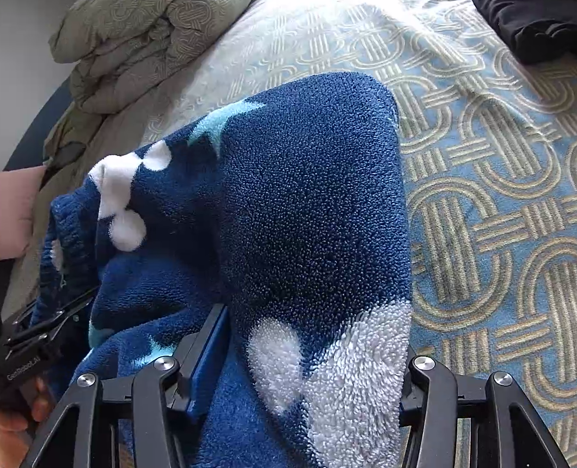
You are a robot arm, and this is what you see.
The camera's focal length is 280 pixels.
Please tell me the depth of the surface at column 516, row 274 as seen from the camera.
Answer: Approx. 10.5 cm.
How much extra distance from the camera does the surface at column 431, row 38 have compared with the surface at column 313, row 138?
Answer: Approx. 10.4 cm.
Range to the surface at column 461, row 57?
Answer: Approx. 18.3 cm.
